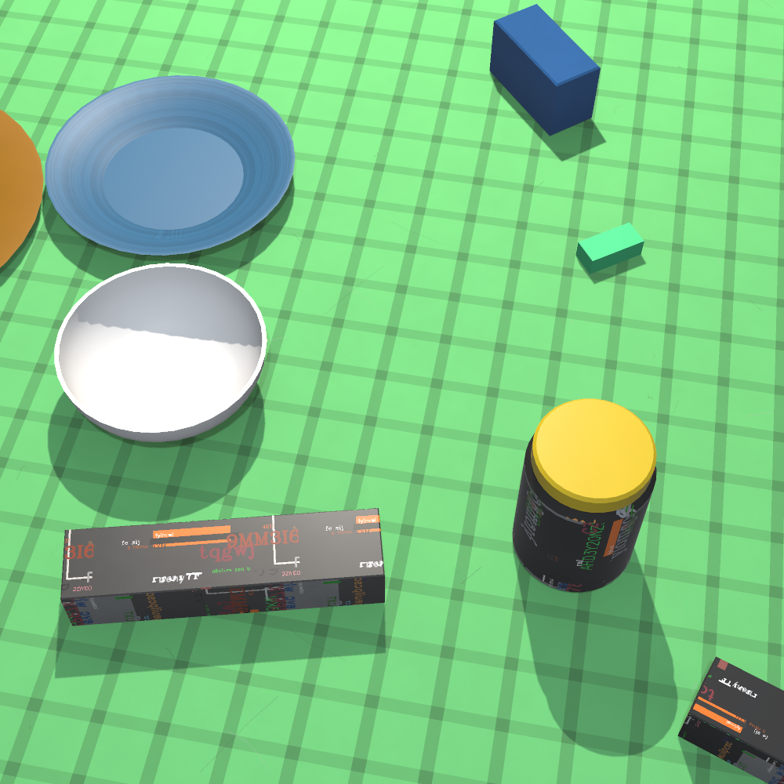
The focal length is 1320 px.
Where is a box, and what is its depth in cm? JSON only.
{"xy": [223, 567], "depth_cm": 80.6}
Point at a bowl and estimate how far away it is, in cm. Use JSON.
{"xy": [161, 351], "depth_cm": 94.2}
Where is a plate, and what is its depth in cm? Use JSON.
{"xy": [169, 165], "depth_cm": 104.7}
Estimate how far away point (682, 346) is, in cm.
95.3
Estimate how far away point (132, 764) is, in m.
0.775
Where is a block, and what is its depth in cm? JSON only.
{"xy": [543, 69], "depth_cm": 103.8}
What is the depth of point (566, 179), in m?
1.046
